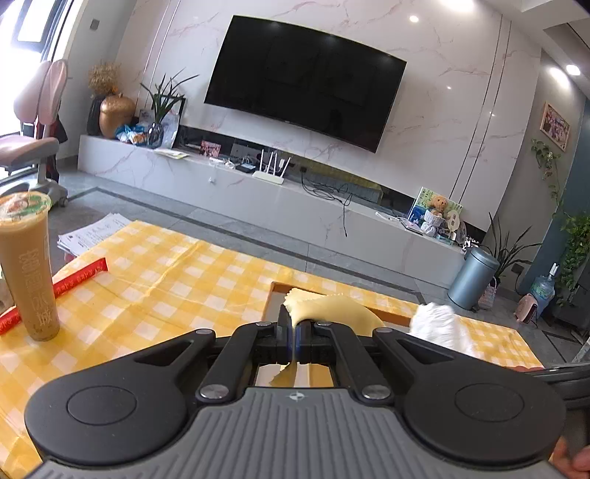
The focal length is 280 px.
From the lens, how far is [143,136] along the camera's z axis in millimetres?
1574

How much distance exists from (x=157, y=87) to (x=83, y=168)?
865 mm

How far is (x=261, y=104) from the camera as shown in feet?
4.990

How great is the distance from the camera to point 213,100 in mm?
1526

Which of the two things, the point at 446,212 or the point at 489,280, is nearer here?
the point at 489,280

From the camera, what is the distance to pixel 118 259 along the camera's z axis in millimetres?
410

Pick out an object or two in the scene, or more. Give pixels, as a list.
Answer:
- drink cup [27, 265]
- yellow cloth [332, 307]

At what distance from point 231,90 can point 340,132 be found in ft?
2.414

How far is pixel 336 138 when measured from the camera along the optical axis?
5.159 feet

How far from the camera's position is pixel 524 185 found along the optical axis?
5.270ft

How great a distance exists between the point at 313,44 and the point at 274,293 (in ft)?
5.364

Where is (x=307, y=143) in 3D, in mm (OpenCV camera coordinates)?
(69, -663, 1685)

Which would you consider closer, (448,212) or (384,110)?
(384,110)

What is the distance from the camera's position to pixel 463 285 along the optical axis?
60.69 inches

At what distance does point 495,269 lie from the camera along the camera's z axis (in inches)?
55.92

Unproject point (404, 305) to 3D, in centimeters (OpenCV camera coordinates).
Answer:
(23.7, 13.0, 56.8)

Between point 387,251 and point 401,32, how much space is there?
4.870ft
